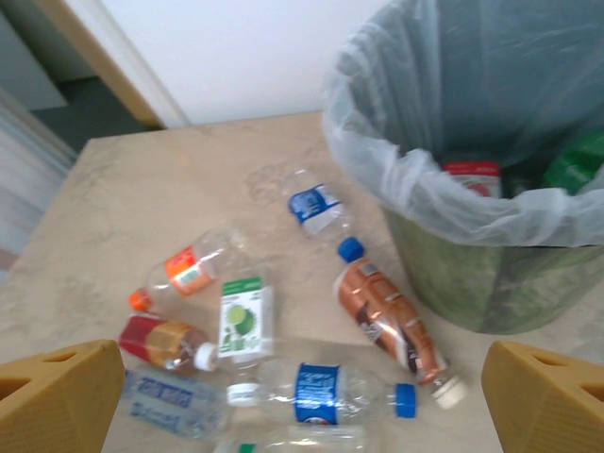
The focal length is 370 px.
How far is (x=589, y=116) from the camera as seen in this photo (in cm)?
30.7

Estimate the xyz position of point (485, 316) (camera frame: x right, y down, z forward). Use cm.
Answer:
(16.6, 8.3, 33.0)

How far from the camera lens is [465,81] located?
34.2 centimetres

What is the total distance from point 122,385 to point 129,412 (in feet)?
1.241

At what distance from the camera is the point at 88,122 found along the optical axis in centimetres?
256.2

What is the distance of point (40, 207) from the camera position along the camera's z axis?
800 mm

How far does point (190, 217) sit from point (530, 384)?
58.4 cm

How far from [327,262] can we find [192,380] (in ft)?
0.697

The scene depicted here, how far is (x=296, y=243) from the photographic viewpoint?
51.8 centimetres

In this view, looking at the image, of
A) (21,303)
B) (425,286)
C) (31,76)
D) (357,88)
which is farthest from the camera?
(31,76)

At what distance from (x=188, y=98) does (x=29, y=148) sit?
0.365 metres

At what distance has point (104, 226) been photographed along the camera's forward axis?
66.9 centimetres

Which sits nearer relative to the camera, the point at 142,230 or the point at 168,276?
the point at 168,276

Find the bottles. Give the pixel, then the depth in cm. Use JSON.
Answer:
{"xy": [382, 322], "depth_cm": 37.0}

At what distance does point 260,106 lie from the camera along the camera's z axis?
2.306 ft

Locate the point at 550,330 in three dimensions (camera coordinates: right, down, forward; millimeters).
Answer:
(250, 106, 367)

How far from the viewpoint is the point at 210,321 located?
1.625 ft

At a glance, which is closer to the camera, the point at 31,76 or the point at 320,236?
the point at 320,236
